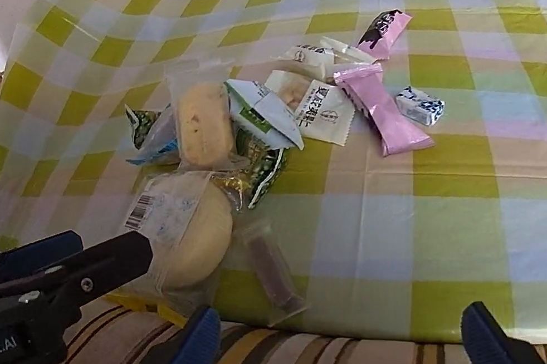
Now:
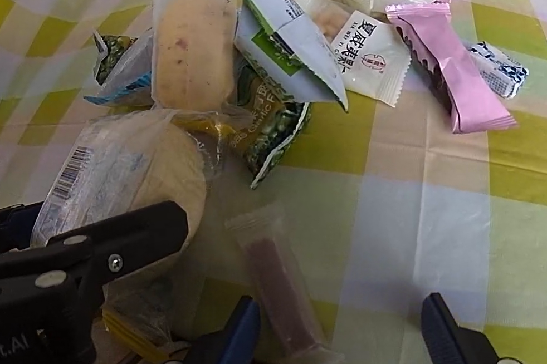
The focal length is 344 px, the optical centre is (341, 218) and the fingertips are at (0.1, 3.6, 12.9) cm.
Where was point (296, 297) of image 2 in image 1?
[280, 271]
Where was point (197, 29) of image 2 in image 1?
[204, 108]
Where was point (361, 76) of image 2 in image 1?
[319, 127]
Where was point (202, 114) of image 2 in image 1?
[218, 164]
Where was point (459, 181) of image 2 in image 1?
[389, 189]
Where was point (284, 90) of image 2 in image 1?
[264, 143]
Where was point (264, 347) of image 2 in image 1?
[258, 307]
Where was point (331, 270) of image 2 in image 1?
[304, 255]
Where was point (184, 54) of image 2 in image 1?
[198, 125]
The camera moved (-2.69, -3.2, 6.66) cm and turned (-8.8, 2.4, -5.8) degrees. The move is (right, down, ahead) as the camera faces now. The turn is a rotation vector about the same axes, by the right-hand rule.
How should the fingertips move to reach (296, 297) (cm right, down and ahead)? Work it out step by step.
In image 1: (280, 271)
Lens distortion: small
With the camera's turn undone = (280, 271) rotated by (8.8, -2.4, 5.8) degrees = (263, 211)
Parallax in y = 211 - 297 = -86 px
Pixels from centre = 211 - 218 = -7 px
Depth = (focal length · move down - pixels from centre · move ahead) / parallax = (344 · (-3.2) - (-7) · 6.66) / (-86) = (-1100.8 - (-46.62)) / (-86) = -1054.18 / (-86) = 12.3 cm
Right of the camera = (x - centre x) · depth / focal length = (296 - 341) · 12.3 / 344 = -1.6 cm
Down from the camera = (y - centre y) · depth / focal length = (297 - 218) · 12.3 / 344 = 2.8 cm
From the fingertips = (right, down, depth) - fingertips = (-1.6, 2.8, 12.3) - (0.1, 3.6, 12.9) = (-1.7, -0.8, -0.6) cm
Between the fingers? yes
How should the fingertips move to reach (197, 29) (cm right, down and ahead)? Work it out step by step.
In image 1: (204, 108)
Lens distortion: too large to triangulate
Depth ≈ 11.8 cm
Right of the camera ≈ -6.0 cm
Down from the camera ≈ -7.8 cm
From the fingertips = (right, down, depth) - fingertips = (-6.0, -7.8, 11.8) - (0.1, 3.6, 12.9) = (-6.1, -11.4, -1.1) cm
Between the fingers? no
